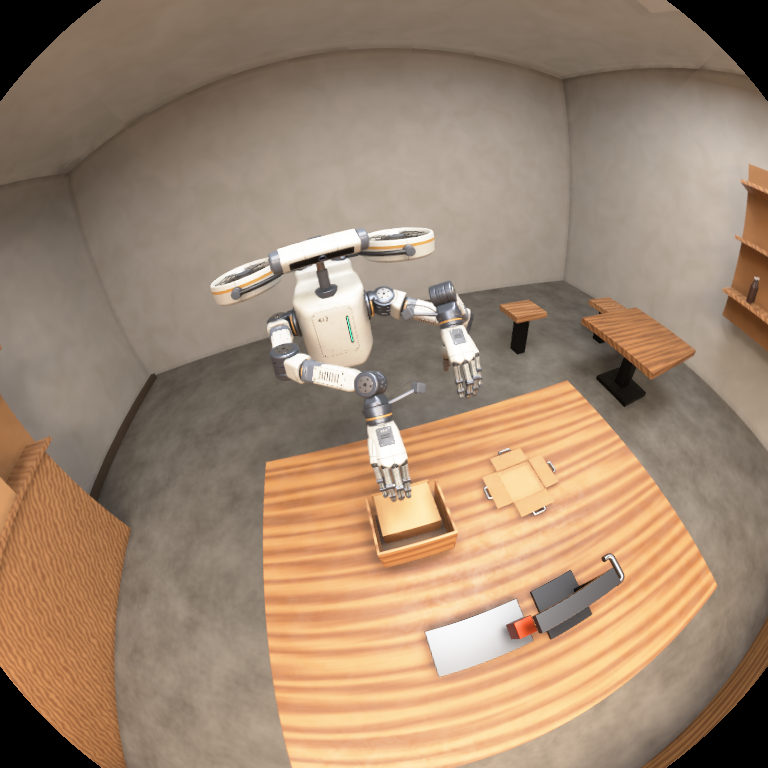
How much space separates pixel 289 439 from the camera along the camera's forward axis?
1.998 m

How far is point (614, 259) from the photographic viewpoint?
2.571m

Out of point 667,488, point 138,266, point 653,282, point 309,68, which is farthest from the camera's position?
point 138,266

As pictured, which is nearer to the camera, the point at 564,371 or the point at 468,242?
the point at 564,371

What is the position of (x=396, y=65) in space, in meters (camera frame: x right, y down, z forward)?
(0.130, -3.311, 1.648)

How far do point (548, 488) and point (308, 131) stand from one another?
3.350m

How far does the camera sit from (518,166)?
2560 mm

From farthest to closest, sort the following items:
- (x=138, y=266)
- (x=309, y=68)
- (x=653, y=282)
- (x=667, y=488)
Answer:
1. (x=138, y=266)
2. (x=653, y=282)
3. (x=309, y=68)
4. (x=667, y=488)

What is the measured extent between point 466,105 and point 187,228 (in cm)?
337.4

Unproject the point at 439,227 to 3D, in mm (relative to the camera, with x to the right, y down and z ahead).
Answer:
(644, -1817, 2956)

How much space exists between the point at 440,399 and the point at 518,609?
170.7 centimetres

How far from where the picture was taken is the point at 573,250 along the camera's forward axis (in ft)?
10.653

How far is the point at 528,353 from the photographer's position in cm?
239.5

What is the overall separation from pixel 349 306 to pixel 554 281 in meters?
4.102

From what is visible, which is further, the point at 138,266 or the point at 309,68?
the point at 138,266

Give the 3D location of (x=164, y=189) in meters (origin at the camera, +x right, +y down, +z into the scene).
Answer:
(-2.345, -2.078, 1.922)

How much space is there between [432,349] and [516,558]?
2.201 meters

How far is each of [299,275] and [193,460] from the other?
6.093 ft

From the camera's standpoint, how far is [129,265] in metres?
2.254

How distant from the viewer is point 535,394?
98.4cm

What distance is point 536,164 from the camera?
2547mm

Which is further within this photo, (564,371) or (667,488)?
(564,371)

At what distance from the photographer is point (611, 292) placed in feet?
9.231
